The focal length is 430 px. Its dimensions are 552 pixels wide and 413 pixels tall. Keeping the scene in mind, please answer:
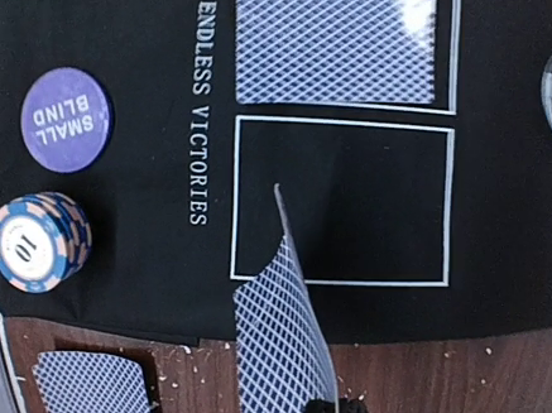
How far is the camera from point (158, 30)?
0.566 feet

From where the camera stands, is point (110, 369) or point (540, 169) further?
point (110, 369)

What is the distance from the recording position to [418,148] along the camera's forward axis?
0.180 m

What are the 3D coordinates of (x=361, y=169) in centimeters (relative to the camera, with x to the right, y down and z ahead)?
(3.7, -1.6, 18.2)

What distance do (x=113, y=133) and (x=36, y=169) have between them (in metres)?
0.045

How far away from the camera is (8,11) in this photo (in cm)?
16.8

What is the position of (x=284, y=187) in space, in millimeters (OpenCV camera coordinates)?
(4, -8, 184)

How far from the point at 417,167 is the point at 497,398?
0.505ft

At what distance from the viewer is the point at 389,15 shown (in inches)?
6.64

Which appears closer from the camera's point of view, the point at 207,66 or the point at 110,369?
the point at 207,66

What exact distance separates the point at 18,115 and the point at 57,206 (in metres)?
0.053

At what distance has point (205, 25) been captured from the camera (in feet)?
0.563

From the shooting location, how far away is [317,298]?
19.0 centimetres

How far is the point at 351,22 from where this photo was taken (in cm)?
17.0

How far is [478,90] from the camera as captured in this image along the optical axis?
174 mm

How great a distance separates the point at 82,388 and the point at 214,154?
0.153 m

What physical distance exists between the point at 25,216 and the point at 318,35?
0.146m

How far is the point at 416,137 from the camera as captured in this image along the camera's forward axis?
17.9 cm

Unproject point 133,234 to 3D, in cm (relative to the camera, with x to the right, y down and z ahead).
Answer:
(-6.6, 1.3, 19.1)

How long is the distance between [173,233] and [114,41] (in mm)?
90
